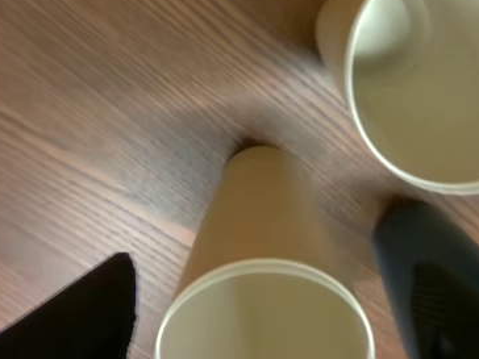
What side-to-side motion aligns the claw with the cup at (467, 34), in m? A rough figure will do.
Roughly 0.10 m right.
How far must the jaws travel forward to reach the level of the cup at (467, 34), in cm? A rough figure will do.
15 cm from the fingertips.
